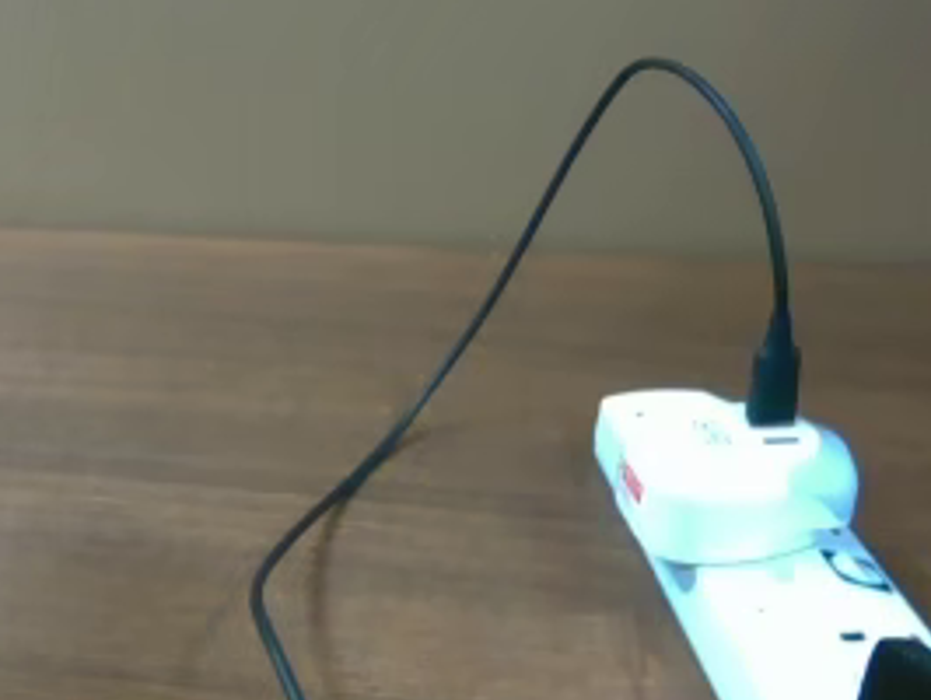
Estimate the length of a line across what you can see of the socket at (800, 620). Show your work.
True size ~ 6.6 cm
Opposite edges: (703, 671), (886, 576)
Apparent size = sqrt((886 - 703)**2 + (671 - 576)**2) = 206 px
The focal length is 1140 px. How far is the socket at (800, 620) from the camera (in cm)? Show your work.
Distance from the camera = focal length * true size / apparent size = 1140 * 6.6 / 206 = 36.5 cm
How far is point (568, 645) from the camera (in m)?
0.357
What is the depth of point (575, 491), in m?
0.431
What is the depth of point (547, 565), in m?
0.393
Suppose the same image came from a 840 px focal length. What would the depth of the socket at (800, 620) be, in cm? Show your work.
Distance from the camera = focal length * true size / apparent size = 840 * 6.6 / 206 = 26.9 cm
